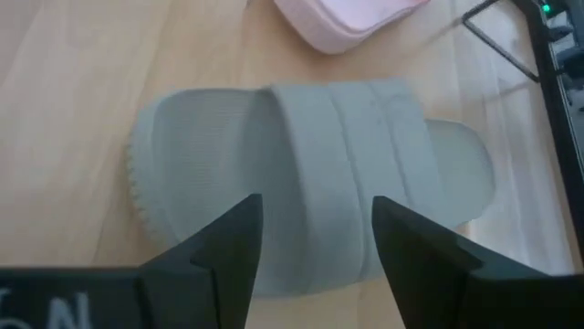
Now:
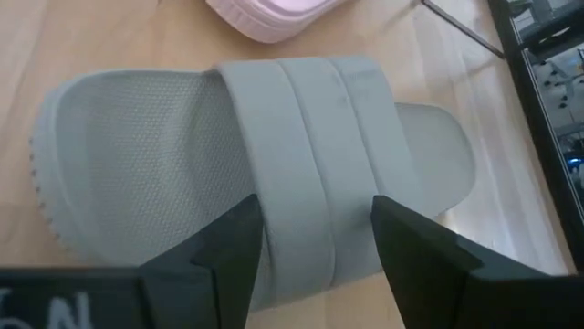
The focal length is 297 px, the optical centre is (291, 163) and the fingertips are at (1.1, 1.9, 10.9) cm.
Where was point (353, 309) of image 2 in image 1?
[382, 297]
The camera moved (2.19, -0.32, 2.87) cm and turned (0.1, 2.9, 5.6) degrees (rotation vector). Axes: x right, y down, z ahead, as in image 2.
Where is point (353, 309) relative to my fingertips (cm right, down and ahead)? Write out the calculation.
Match in image 1: (382, 297)
Lens distortion: small
With the camera's turn undone = (382, 297) rotated by (-0.1, -2.9, -5.6) degrees = (378, 287)
Disparity in x = 378 - 353 = 25 px
Pixels from centre = 378 - 291 = 87 px
Depth = (focal length × move right - pixels from centre × move ahead) / disparity = (297 × 2.19 - 87 × 2.87) / 25 = (650.43 - 249.69) / 25 = 400.74 / 25 = 16.0 cm
Right of the camera = (x - centre x) × depth / focal length = (353 - 291) × 16.0 / 297 = 3.3 cm
Down from the camera = (y - centre y) × depth / focal length = (309 - 163) × 16.0 / 297 = 7.9 cm
From the fingertips = (right, down, depth) - fingertips = (3.3, 7.9, 16.0) - (1.1, 1.9, 10.9) = (2.2, 6.0, 5.1) cm
Between the fingers? no
